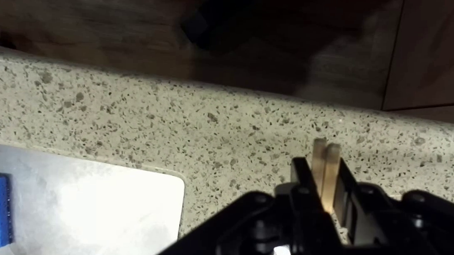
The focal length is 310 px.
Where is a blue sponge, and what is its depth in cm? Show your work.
Pixel: (2, 181)
Opposite edges: (3, 175), (3, 245)
Apparent size = 245 - 175 = 70 px
Real size ≈ 11.3 cm
Depth = focal length · real size / apparent size = 310 · 11.3 / 70 = 50.0 cm
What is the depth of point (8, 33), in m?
1.176
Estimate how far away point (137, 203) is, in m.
0.466
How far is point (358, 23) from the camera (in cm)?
104.3
